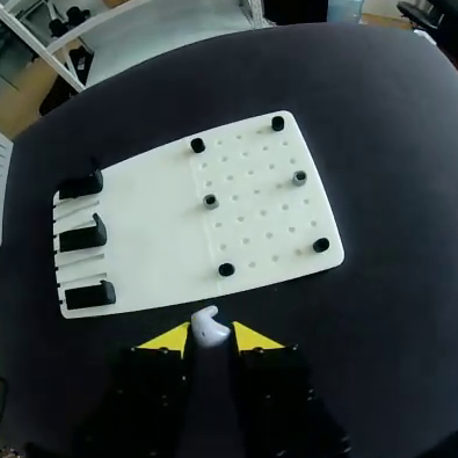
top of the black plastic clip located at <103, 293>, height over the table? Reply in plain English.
It reaches 1.7 inches.
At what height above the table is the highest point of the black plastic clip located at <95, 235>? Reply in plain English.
Its top is 1.5 inches up.
